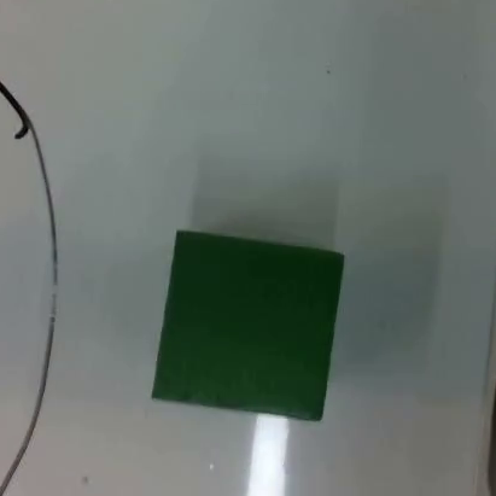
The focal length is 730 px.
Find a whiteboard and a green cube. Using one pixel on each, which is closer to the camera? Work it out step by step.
Whiteboard: pixel (319, 103), depth ≈ 26.3 cm
Green cube: pixel (246, 339), depth ≈ 20.7 cm
Depths: 20.7 < 26.3
Closer: green cube
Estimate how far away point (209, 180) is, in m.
0.262
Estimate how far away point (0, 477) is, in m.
0.258
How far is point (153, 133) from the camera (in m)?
0.264
